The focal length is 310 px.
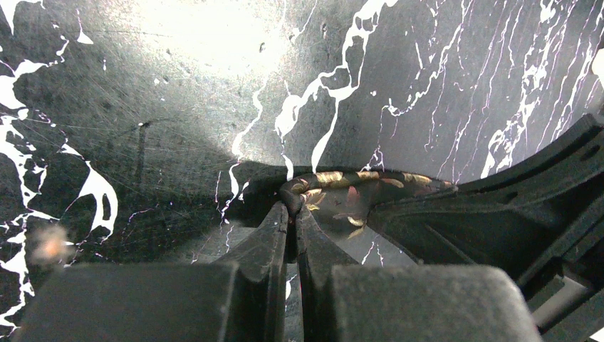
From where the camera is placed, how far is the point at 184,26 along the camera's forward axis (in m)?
0.116

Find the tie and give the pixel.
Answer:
(357, 179)

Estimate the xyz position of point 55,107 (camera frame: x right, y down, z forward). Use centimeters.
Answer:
(-8.1, -2.3, 10.3)

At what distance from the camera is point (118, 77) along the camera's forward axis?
0.110m

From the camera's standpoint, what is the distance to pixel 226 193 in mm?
147

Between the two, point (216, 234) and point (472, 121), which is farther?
point (472, 121)

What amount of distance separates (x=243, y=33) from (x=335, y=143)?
7.6 centimetres

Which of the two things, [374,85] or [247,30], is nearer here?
[247,30]

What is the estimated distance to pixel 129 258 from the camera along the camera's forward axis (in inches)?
5.19

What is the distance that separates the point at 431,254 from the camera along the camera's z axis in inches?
6.67

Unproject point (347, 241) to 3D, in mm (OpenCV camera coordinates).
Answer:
(34, 45, 206)

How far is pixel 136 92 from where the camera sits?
0.373 ft

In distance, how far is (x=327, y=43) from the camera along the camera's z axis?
151 mm

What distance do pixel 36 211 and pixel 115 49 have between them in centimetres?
6.4

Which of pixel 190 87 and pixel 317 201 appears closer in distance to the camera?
pixel 190 87

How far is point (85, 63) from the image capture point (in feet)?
0.339

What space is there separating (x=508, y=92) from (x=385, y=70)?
15.3 cm

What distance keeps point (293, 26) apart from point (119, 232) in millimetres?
117
